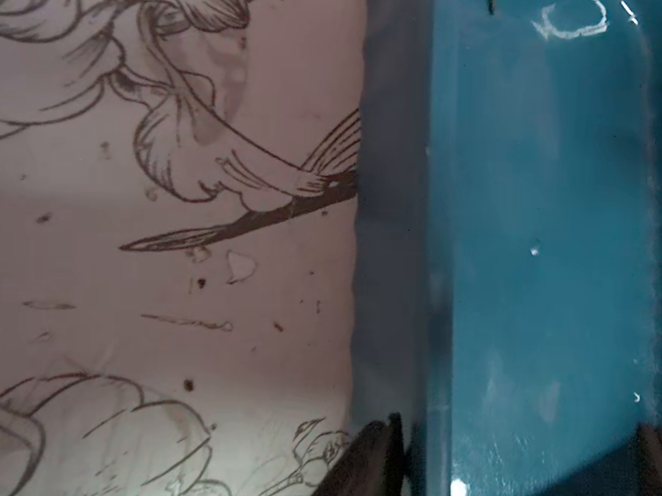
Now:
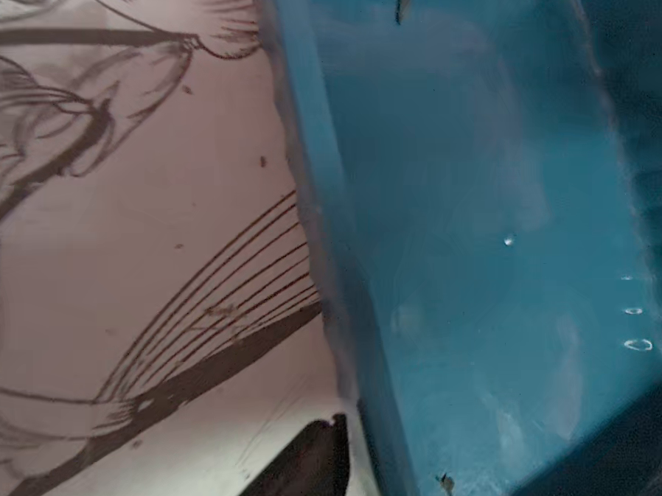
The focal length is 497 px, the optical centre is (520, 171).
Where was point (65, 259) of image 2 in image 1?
[293, 46]
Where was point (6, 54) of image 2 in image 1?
out of view
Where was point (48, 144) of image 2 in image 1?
out of view
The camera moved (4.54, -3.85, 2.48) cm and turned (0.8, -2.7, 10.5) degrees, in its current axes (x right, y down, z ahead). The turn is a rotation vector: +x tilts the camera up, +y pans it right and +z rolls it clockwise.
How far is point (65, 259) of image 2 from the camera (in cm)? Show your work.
Same point in image 1: (293, 46)
Lens distortion: small, but non-square pixels can throw off triangulation
Depth by eye ≈ 11.6 cm
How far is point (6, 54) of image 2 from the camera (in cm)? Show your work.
Same point in image 1: out of view, so can't triangulate
Depth by eye ≈ 11.7 cm
